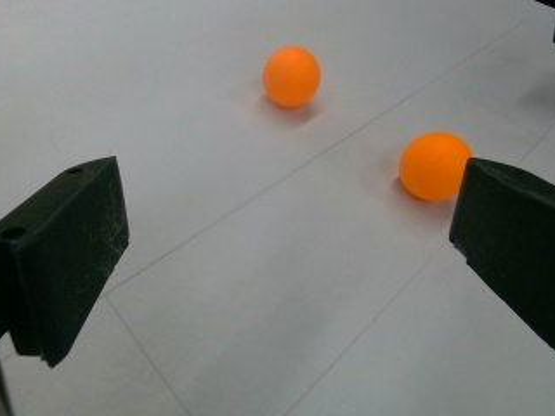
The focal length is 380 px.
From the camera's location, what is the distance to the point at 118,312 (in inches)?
6.58

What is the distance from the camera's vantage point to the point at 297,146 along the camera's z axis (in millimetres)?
249

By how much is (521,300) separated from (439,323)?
0.12 m

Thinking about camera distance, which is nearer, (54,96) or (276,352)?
(276,352)

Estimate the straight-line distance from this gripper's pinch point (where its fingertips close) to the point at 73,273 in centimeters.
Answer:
5.7

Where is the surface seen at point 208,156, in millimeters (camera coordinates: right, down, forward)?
(-43, -32, 233)

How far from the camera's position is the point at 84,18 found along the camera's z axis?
0.31m

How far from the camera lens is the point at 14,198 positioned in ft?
0.64

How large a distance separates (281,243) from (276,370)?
2.54 inches

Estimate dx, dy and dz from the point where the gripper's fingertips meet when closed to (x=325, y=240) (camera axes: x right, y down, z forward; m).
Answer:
(0.025, 0.022, 0.099)

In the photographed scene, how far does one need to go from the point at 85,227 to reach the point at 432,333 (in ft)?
0.54

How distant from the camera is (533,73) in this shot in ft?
1.15

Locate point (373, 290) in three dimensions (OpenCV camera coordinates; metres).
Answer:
(0.049, 0.042, 0.192)

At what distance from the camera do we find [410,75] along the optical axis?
0.32 metres

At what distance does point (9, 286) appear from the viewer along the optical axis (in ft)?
0.20

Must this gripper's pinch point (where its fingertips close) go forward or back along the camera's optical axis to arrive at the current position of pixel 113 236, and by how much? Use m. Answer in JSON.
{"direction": "back", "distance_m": 0.021}

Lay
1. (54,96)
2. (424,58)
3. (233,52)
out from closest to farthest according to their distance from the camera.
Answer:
(54,96)
(233,52)
(424,58)

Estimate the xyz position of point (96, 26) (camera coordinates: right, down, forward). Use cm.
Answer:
(-15.1, -15.1, 30.6)

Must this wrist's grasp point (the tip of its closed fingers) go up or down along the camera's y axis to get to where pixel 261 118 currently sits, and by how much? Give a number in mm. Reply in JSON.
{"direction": "up", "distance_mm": 57}

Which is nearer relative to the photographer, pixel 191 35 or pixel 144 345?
pixel 144 345

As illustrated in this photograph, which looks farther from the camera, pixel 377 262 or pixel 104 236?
pixel 377 262

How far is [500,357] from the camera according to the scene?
179 millimetres

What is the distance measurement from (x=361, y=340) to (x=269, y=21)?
0.959 ft

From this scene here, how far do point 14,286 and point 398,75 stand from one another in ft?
1.05

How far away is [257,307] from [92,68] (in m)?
0.22

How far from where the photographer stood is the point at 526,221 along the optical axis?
7.5 centimetres

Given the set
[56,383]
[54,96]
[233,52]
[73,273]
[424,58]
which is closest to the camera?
[73,273]
